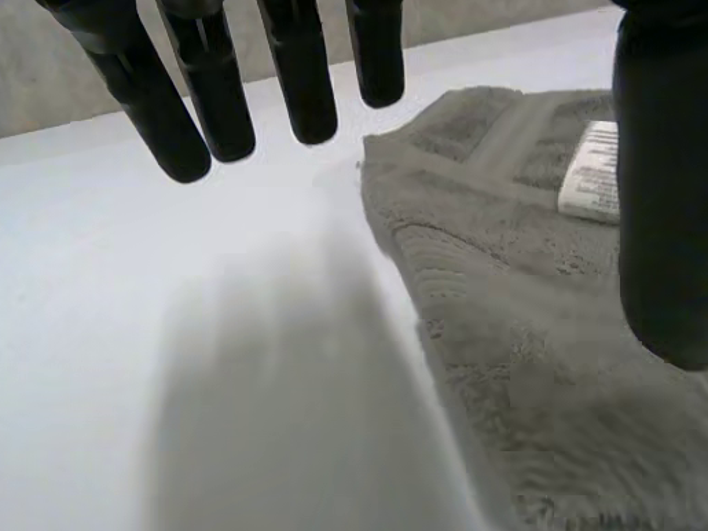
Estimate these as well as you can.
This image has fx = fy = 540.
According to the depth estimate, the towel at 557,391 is 16.5 centimeters from the camera.
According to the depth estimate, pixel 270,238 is 29.5 centimeters from the camera.
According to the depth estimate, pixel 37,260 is 32.7 centimeters from the camera.
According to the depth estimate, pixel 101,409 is 20.5 centimeters from the camera.
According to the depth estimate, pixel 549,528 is 13.5 centimeters from the camera.
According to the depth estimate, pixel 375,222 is 28.2 centimeters from the camera.
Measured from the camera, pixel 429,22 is 68.7 centimeters away.
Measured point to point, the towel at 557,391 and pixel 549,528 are 4.3 centimeters apart.
